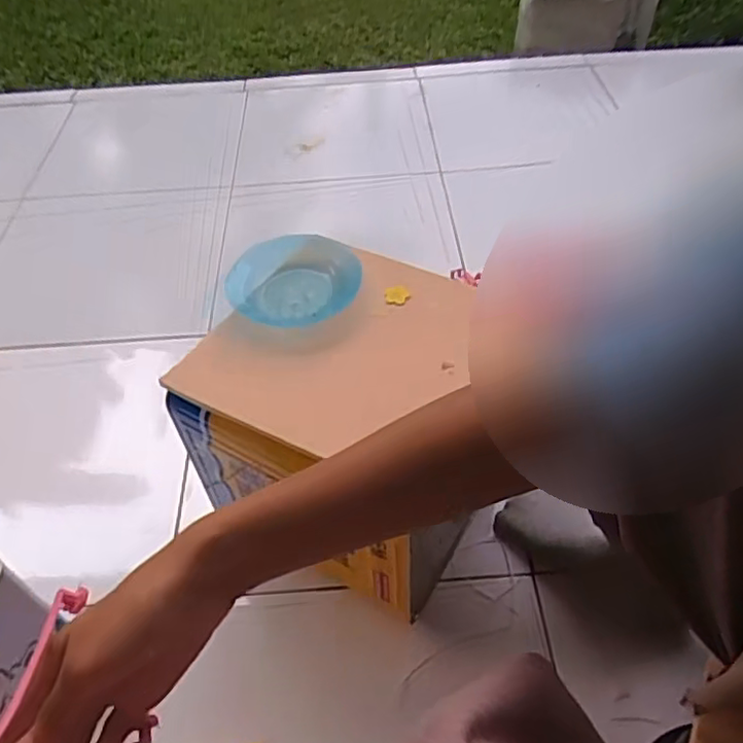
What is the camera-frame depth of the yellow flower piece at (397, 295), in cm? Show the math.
Edge pixels: (384, 295), (410, 295)
True span parallel to the image plane: about 2.6 cm
Span in pixels = 410 - 384 = 26 px
Focal length: about 640 px
Distance = focal length * true span / span in pixels = 640 * 2.6 / 26 = 64.0 cm
